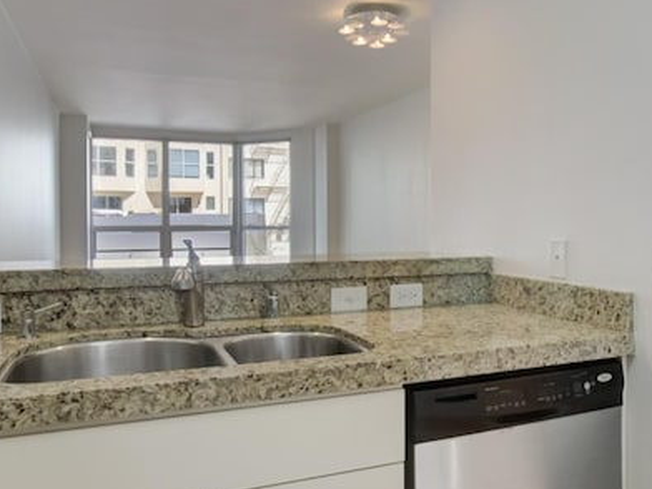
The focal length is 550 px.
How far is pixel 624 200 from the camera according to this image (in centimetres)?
137

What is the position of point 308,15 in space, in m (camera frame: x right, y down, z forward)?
(-0.10, -1.37, 3.33)

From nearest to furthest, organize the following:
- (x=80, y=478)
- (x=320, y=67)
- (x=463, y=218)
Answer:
(x=80, y=478) < (x=463, y=218) < (x=320, y=67)

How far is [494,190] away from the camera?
1.88 metres

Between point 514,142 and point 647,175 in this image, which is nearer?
point 647,175

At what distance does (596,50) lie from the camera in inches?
57.1

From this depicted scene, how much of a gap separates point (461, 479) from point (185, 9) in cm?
294

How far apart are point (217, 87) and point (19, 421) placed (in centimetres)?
459

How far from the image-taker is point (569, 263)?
155cm

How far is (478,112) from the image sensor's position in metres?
1.96

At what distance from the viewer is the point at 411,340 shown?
1.32 meters

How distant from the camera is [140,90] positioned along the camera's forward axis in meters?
5.34

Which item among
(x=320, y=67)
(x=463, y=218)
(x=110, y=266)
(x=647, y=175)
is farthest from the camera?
(x=320, y=67)

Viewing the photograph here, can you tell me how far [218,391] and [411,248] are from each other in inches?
187

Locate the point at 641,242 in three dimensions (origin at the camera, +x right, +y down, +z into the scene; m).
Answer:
(0.79, -0.01, 1.33)

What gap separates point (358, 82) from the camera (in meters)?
4.98

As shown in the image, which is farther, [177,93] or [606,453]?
[177,93]

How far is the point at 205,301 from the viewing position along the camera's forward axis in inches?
63.5

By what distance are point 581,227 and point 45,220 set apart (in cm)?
497

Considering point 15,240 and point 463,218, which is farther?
point 15,240

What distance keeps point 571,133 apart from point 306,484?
117cm

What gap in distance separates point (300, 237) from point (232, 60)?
364cm

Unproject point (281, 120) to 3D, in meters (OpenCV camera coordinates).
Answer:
(-0.53, -1.53, 6.84)
